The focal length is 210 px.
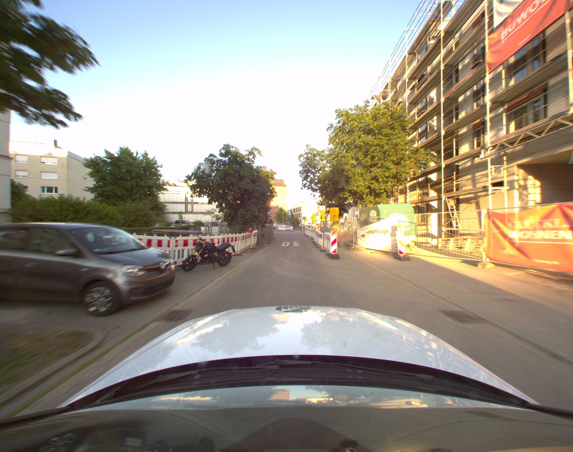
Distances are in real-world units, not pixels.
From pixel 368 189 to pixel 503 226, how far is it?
8.57m

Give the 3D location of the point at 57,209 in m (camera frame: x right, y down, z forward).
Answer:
(-11.33, -0.75, 10.44)

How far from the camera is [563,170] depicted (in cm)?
1003

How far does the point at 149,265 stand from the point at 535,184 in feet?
51.2

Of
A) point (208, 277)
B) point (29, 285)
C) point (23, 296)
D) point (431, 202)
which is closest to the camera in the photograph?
point (29, 285)

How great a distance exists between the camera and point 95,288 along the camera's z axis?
3.76 meters

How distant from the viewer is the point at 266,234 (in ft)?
62.9

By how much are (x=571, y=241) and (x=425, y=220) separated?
12377 millimetres

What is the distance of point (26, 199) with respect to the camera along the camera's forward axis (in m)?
10.7

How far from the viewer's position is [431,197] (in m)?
14.6

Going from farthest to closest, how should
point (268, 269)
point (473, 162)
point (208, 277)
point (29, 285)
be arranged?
point (473, 162), point (268, 269), point (208, 277), point (29, 285)

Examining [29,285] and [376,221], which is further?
[376,221]

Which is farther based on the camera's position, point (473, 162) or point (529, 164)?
point (473, 162)

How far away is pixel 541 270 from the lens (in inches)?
257

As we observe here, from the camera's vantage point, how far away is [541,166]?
10078mm

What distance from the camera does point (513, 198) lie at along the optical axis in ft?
33.3

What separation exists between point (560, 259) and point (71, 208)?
1905 cm

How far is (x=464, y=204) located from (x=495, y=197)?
2098 mm

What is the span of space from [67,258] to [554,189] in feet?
57.5

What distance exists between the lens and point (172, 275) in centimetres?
468

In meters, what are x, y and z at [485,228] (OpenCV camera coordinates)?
(6.80, 0.12, 7.49)

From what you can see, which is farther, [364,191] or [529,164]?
[364,191]

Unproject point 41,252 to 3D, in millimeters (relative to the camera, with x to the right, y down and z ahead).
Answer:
(-4361, 484, 3755)
